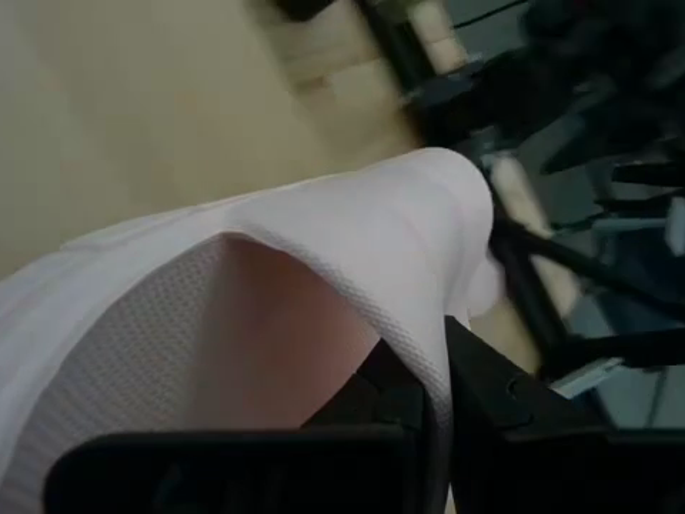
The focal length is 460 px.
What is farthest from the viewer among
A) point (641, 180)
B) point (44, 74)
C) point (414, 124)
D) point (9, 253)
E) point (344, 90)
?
point (641, 180)

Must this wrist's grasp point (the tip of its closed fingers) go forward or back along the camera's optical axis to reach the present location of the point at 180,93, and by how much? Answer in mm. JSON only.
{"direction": "forward", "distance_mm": 133}

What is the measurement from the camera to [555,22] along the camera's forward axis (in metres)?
0.358

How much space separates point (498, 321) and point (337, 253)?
56.5 centimetres

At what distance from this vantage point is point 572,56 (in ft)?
1.184

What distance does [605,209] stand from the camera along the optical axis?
200.6 centimetres

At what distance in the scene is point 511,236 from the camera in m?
0.585

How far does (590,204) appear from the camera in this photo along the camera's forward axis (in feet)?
6.766

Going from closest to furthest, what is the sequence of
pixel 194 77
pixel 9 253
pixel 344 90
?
pixel 9 253, pixel 194 77, pixel 344 90

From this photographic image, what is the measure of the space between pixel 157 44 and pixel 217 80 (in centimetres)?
3.2

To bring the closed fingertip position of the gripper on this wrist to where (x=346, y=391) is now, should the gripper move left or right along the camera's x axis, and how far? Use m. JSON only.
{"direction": "left", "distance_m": 0.019}

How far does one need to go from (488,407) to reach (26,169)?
0.203m

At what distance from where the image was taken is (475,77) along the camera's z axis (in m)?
0.531

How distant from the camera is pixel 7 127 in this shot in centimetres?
19.3

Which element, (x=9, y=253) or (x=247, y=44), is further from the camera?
(x=247, y=44)

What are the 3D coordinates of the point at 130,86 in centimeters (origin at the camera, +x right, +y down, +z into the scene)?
(-9.9, -8.0, 22.6)

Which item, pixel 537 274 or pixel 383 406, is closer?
pixel 383 406

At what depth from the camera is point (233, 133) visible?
0.833ft

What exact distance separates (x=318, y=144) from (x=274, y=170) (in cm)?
4.1

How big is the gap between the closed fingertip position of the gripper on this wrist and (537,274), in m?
0.608

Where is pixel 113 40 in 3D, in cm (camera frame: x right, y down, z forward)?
(-10.7, -10.2, 22.7)

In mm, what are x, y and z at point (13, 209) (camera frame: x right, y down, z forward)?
(-125, -18, 187)

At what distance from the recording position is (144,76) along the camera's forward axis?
0.232 m

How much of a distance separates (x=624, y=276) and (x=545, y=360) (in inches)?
7.14

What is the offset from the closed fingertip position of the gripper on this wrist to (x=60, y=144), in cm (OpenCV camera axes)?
(-13.7, -6.7, 9.4)

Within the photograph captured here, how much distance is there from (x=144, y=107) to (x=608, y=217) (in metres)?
2.145
